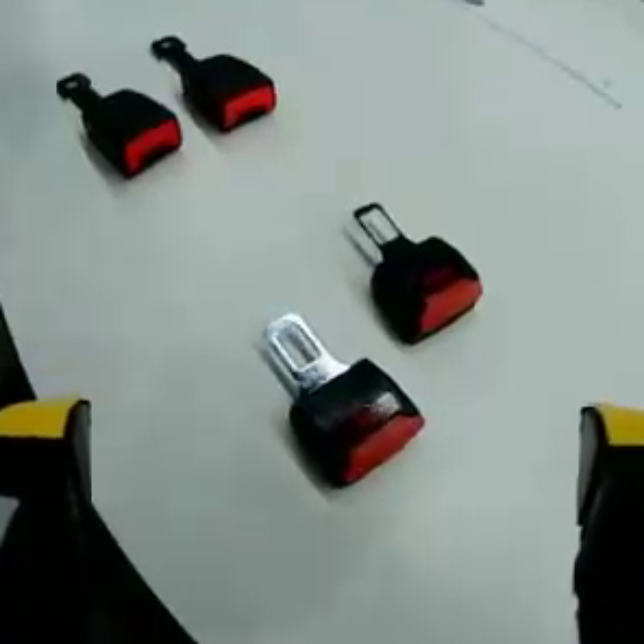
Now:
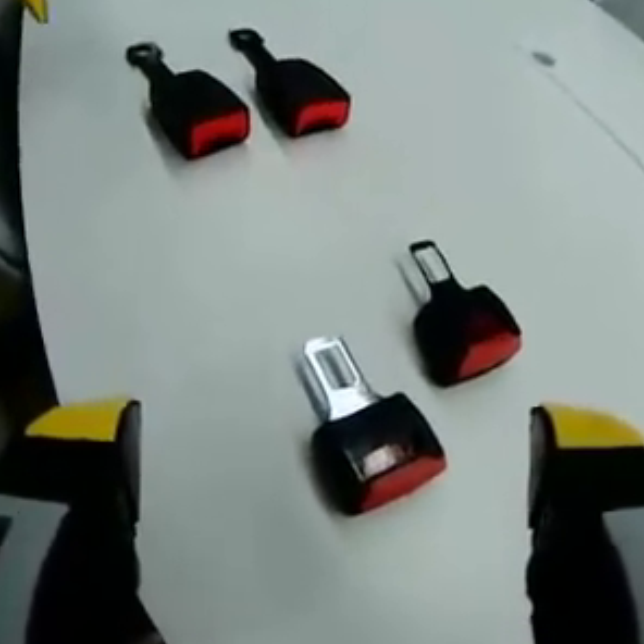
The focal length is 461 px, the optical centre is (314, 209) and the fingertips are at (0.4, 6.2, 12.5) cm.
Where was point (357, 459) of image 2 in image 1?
[335, 431]
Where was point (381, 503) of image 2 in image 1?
[366, 471]
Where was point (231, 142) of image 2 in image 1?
[166, 151]
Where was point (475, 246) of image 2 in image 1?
[421, 201]
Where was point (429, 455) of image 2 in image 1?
[405, 416]
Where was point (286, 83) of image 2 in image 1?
[210, 82]
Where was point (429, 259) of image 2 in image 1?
[376, 221]
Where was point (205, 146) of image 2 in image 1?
[141, 161]
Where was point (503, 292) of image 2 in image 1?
[454, 240]
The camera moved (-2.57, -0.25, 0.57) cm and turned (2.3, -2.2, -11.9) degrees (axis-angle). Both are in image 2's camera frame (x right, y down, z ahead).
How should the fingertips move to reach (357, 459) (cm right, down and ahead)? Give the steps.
In image 1: (335, 431)
Lens distortion: too large to triangulate
Depth ≈ 17.1 cm
Right of the camera ≈ 1.8 cm
Down from the camera ≈ 10.4 cm
Offset = (right, down, depth) − fingertips = (1.8, 10.4, 17.1) − (0.4, 6.2, 12.5) = (1.4, 4.2, 4.6) cm
Is that point where the fingertips would close? no
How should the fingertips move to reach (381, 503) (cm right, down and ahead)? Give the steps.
In image 1: (366, 471)
Lens distortion: too large to triangulate
Depth ≈ 17.2 cm
Right of the camera ≈ 3.0 cm
Down from the camera ≈ 13.0 cm
Offset = (right, down, depth) − fingertips = (3.0, 13.0, 17.2) − (0.4, 6.2, 12.5) = (2.6, 6.8, 4.7) cm
Is that point where the fingertips would close? no
